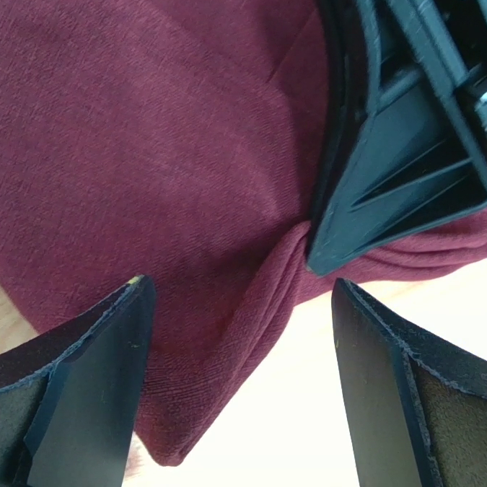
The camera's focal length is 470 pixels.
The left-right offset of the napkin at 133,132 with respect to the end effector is 4.2 centimetres to the left.
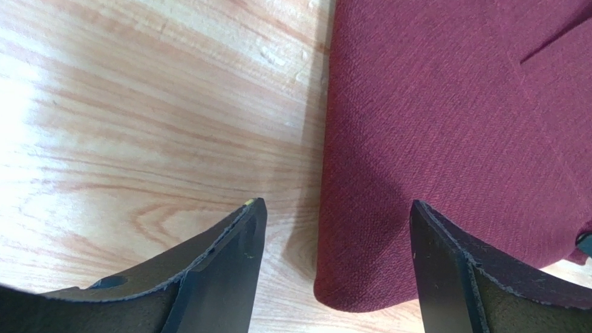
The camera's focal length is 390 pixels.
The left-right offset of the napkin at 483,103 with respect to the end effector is 7.4 centimetres to the right.
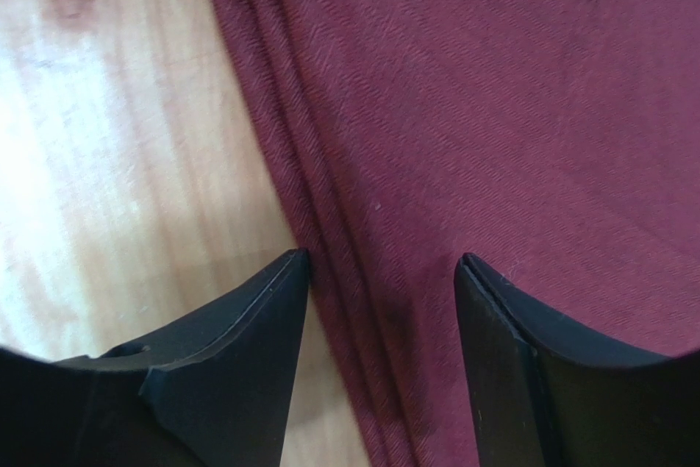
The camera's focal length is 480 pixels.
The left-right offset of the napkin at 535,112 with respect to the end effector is 6.5 centimetres to the right.
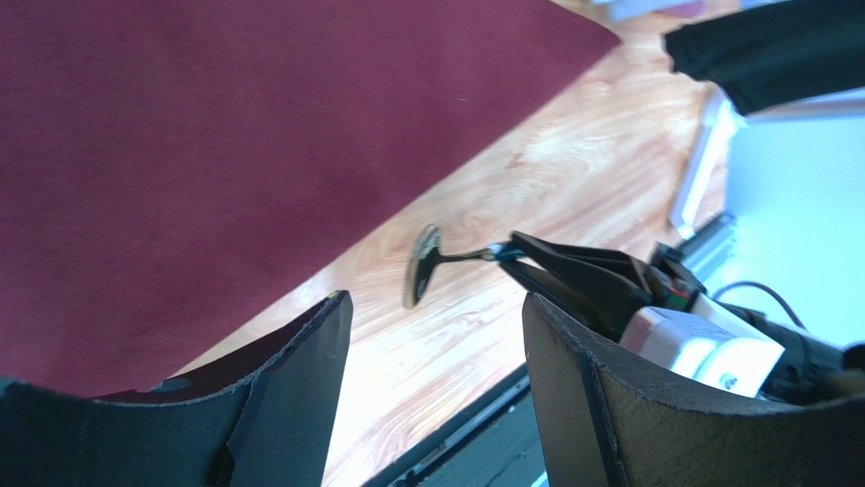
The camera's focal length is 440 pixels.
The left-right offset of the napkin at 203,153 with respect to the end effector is 12.1 centimetres to the left.
